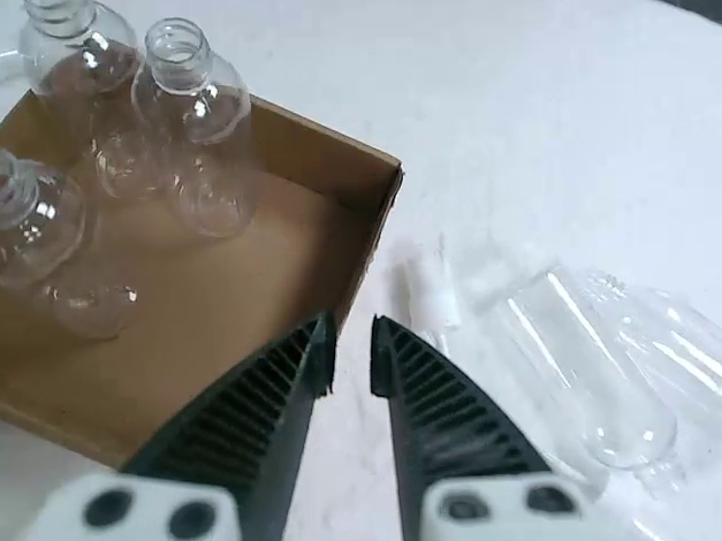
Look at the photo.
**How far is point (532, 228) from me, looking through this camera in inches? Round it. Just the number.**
12

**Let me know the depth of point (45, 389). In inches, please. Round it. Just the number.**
10

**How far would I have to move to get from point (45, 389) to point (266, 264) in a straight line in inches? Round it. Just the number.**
5

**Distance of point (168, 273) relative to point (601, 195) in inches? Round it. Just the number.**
10

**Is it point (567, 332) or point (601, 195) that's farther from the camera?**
point (601, 195)

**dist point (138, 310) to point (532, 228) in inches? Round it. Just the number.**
9

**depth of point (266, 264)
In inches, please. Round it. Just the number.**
11

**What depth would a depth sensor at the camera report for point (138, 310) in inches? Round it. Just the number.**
10

